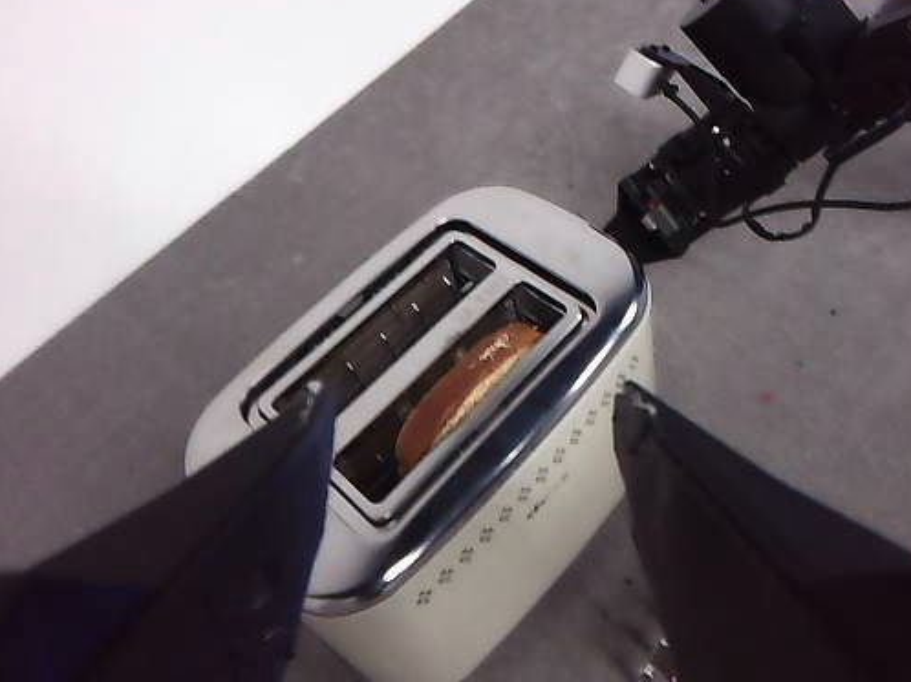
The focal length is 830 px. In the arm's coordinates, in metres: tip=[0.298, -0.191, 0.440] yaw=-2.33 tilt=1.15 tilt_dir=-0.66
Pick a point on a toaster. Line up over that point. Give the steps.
Toaster: pixel (482, 575)
Going straight down, the gripper lands: below the image
Gap right in the image ≈ -0.066 m
Gap up in the image ≈ 0.111 m
Image right, in the arm's axes = (cos(yaw), sin(yaw)) = (cos(-2.33), sin(-2.33)) = (-0.688, -0.725)
Image up, in the arm's axes = (-sin(yaw), cos(yaw)) = (0.725, -0.688)
Move = gap right × image right + gap up × image up = -0.066 × (-0.688, -0.725) + 0.111 × (0.725, -0.688) = (0.126, -0.029) m
Target = tip + move = (0.298, -0.191) + (0.126, -0.029) = (0.424, -0.220) m
Distance to move = √(0.126² + (-0.029)²) = 0.129 m
Already lined up (within 0.02 m)? 0.129 ≥ 0.02, so no
